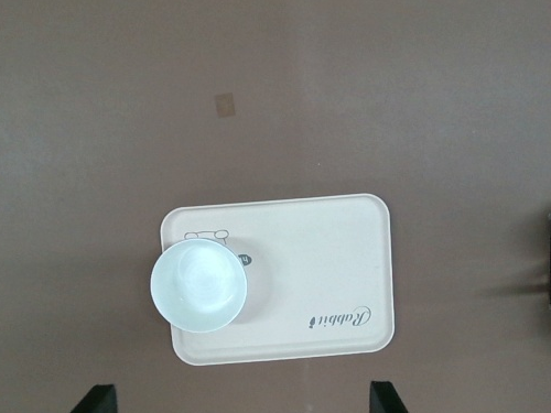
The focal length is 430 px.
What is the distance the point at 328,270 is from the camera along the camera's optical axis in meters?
0.579

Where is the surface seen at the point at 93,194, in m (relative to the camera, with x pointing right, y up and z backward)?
(-0.244, 0.016, -0.569)

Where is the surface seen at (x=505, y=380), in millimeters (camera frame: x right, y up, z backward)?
(328, -248, -594)

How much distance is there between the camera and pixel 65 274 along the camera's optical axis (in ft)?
1.887

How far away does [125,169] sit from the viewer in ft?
1.861

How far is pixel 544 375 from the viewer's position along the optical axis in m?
0.594

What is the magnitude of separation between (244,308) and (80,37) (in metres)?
0.414

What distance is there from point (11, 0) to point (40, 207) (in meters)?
0.265

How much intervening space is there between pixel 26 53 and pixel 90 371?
1.429ft

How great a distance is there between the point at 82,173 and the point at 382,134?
40.2cm

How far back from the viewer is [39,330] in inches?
22.82

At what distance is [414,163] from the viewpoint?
22.54 inches

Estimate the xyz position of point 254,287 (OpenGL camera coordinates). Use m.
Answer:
(-0.030, -0.112, -0.580)

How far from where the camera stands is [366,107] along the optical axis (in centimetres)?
56.6

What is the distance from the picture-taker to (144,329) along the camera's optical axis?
0.582 m

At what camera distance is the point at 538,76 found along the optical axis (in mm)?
567

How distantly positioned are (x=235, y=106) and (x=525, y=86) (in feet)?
1.251

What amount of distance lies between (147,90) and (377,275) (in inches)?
15.45
